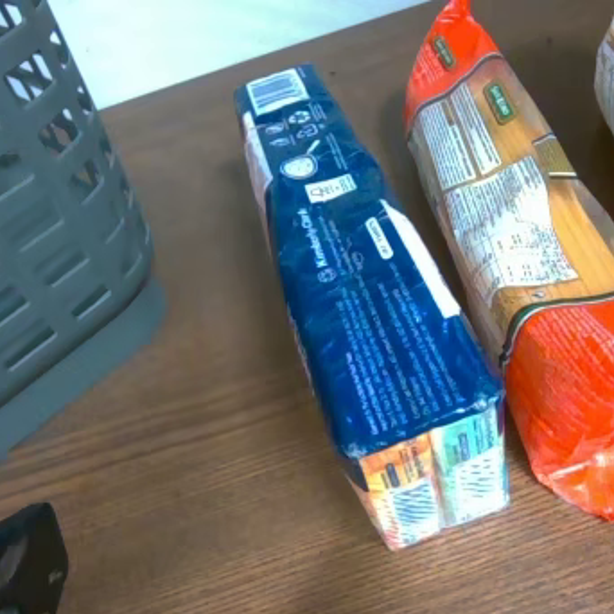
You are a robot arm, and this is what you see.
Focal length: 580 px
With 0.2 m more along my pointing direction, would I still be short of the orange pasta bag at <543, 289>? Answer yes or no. no
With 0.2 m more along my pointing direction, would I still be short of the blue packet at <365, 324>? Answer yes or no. no
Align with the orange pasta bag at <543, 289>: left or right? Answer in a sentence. The orange pasta bag at <543, 289> lies to the gripper's right.
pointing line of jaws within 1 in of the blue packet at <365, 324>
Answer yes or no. yes
